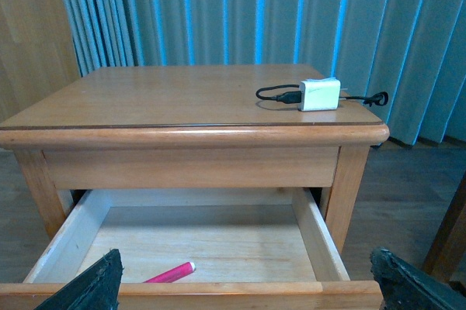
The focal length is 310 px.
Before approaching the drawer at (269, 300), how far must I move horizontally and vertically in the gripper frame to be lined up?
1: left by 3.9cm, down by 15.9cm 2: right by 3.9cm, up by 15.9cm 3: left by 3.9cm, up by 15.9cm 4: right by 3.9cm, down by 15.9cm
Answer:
4
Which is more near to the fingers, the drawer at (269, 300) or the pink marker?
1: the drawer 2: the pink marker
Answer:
1
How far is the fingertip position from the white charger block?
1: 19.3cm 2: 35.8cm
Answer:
2
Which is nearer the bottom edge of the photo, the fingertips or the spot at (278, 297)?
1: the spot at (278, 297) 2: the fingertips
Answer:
1
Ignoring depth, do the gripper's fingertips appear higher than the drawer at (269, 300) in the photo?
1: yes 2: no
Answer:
1
